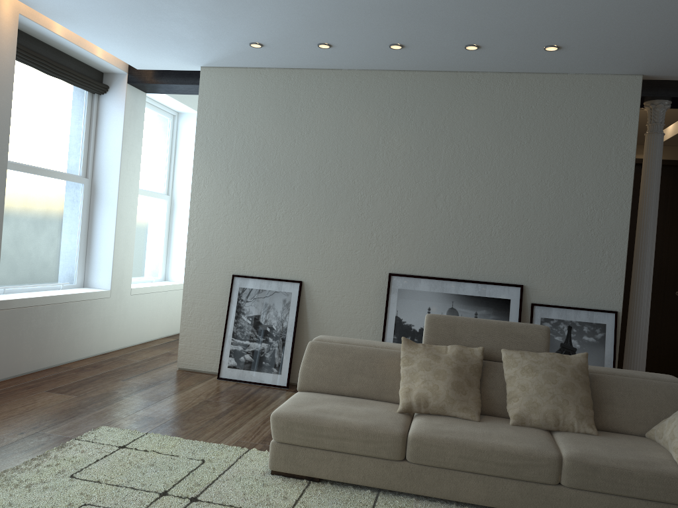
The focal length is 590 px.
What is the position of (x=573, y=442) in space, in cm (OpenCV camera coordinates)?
(126, 102, 317)

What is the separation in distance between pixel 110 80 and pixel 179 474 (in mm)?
4625

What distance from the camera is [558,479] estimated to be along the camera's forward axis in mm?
2987

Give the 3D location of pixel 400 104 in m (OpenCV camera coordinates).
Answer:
(0.56, -1.37, 5.37)

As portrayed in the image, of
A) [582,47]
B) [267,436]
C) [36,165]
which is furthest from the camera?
[36,165]

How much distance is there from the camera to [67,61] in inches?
226

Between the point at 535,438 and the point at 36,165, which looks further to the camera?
the point at 36,165

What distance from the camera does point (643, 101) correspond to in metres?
5.37

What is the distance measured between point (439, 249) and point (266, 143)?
1930 millimetres

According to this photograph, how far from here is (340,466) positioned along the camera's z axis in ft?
10.6

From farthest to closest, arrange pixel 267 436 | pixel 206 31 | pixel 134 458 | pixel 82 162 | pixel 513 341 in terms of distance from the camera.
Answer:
pixel 82 162 → pixel 206 31 → pixel 267 436 → pixel 513 341 → pixel 134 458

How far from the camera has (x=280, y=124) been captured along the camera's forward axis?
5.61 meters

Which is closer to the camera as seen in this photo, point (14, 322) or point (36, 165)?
point (14, 322)

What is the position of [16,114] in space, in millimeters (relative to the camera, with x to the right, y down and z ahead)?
(-2895, -1253, 5277)

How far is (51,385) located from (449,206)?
3.73 m

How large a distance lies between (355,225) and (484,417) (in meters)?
2.41

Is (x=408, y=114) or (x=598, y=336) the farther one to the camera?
(x=408, y=114)

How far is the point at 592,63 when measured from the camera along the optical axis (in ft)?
15.7

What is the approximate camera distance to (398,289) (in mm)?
5322

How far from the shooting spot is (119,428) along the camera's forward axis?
387 cm

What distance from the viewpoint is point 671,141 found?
7327mm

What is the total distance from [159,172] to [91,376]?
335cm

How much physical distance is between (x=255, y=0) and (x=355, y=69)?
1.57m
